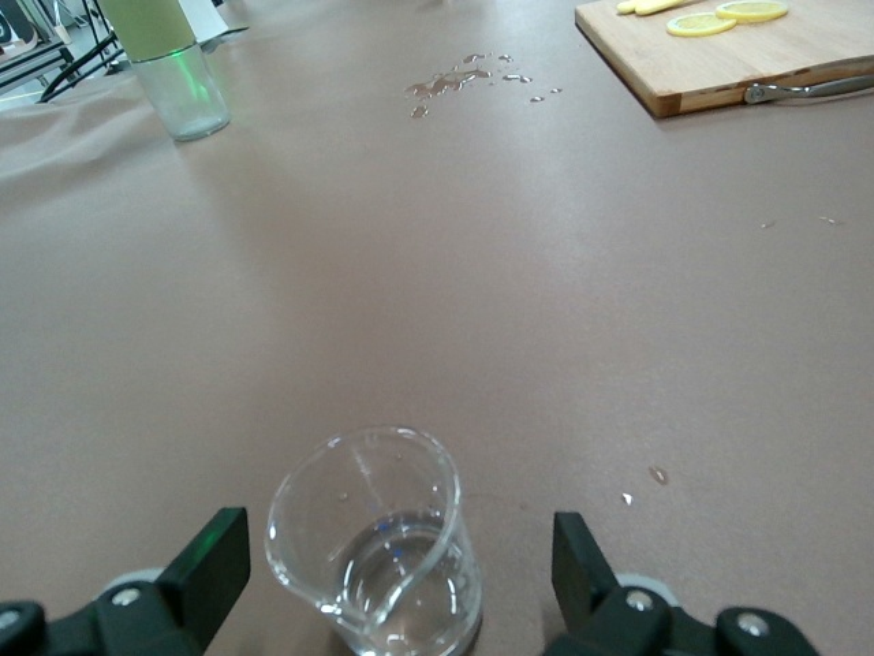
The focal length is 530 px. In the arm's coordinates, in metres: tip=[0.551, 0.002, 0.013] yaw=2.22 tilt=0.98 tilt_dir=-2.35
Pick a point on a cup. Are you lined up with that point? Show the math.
Cup: at (365, 540)
Spot straight below the gripper: (419, 548)
Gap right in the picture ≈ -0.019 m
Gap up in the picture ≈ 0.005 m
Picture right, in the arm's axes = (cos(yaw), sin(yaw)) = (cos(2.22), sin(2.22)) = (-0.605, 0.797)
Picture up, in the arm's axes = (-sin(yaw), cos(yaw)) = (-0.797, -0.605)
Move = gap right × picture right + gap up × picture up = -0.019 × (-0.605, 0.797) + 0.005 × (-0.797, -0.605) = (0.008, -0.018) m
New position = tip + move = (0.551, 0.002) + (0.008, -0.018) = (0.559, -0.016) m
Distance to move = √(0.008² + (-0.018)²) = 0.01970 m
Lined up (within 0.02 m)? 0.01970 < 0.02, so yes
